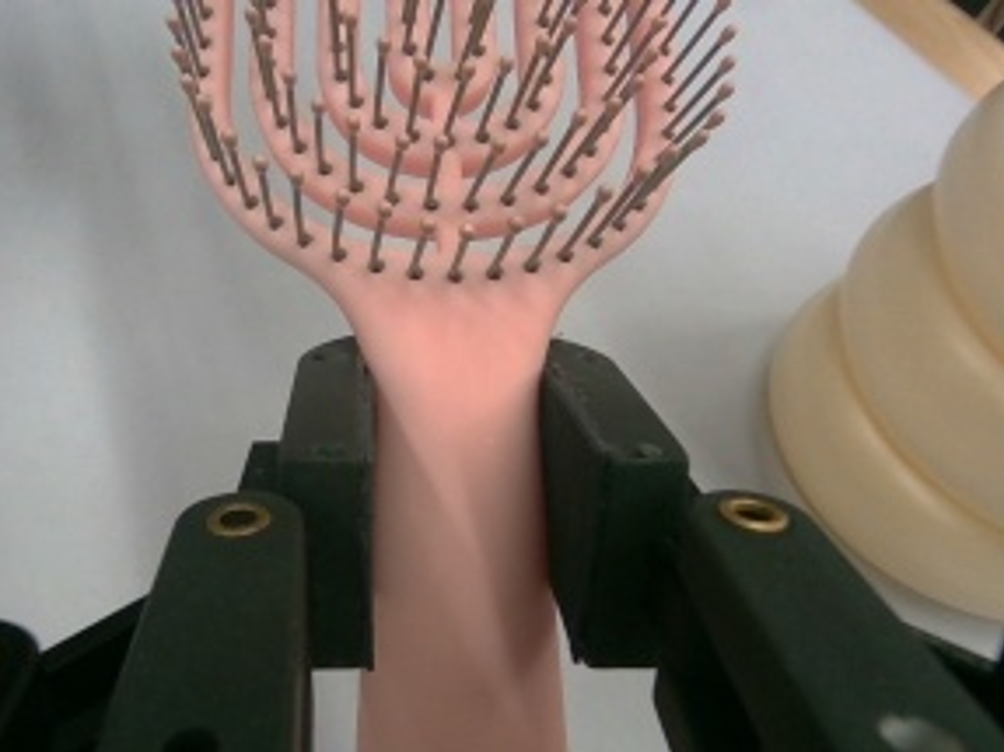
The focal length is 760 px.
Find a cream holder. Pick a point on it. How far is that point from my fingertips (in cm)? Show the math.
Where the fingertips would meet: at (454, 463), depth ~ 11.2 cm
Cream holder: at (953, 369), depth ~ 15.1 cm
Ahead = object depth - fingertip depth = 15.1 - 11.2 = 3.9 cm
Right of the fingertips ~ 10.3 cm
Down from the fingertips ~ -1.7 cm
Straight-line distance = sqrt(ahead**2 + right**2 + down**2) = sqrt(3.9**2 + 10.3**2 + (-1.7)**2) = 11.1 cm
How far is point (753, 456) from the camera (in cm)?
20.7
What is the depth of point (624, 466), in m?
0.067
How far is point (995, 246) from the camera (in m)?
0.138
